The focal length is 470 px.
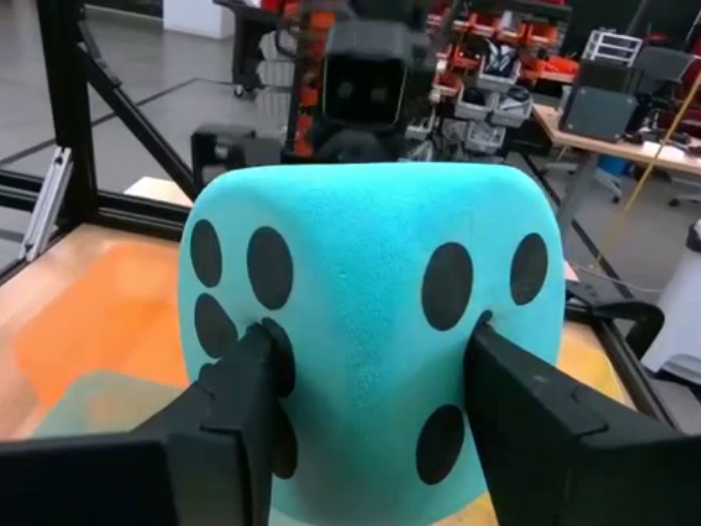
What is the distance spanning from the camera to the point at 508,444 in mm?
80

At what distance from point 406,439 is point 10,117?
362.1 cm

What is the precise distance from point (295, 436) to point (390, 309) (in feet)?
0.109

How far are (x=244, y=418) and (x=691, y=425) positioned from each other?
215.7 centimetres

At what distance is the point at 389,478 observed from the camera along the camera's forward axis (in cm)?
9.3

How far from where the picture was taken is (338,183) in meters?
0.092

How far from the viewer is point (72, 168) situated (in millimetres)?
595

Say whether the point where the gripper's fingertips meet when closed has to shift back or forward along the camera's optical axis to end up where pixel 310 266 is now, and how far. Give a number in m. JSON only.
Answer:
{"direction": "back", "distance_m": 0.021}

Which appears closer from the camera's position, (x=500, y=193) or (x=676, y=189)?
(x=500, y=193)

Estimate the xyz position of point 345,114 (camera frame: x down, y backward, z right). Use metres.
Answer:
(-0.083, -0.267, -0.003)

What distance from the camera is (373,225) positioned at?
0.088 m

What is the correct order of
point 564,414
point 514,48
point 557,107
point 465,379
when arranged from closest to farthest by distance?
point 564,414 < point 465,379 < point 514,48 < point 557,107

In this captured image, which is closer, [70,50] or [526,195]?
[526,195]

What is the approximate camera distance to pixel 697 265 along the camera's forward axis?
5.708ft

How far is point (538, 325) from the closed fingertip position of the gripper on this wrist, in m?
0.042

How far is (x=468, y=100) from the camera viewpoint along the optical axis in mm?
2018

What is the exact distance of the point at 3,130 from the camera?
8.742 feet

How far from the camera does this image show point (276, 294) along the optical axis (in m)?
0.095

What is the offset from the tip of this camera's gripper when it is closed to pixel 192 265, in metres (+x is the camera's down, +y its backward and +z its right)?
(-0.019, -0.008, -0.045)

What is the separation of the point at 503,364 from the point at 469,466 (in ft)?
0.109

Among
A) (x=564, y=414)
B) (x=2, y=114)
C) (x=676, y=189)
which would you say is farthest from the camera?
(x=676, y=189)

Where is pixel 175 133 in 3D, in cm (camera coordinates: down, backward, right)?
(-82.0, -295.5, -111.2)

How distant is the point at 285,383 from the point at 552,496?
0.051 metres

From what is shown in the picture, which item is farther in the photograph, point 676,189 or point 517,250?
point 676,189

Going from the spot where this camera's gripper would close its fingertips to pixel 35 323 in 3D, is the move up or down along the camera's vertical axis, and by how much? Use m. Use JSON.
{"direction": "down", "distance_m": 0.031}

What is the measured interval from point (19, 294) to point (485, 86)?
186.3cm

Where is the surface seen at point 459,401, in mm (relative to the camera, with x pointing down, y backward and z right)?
(29, -100, 23)
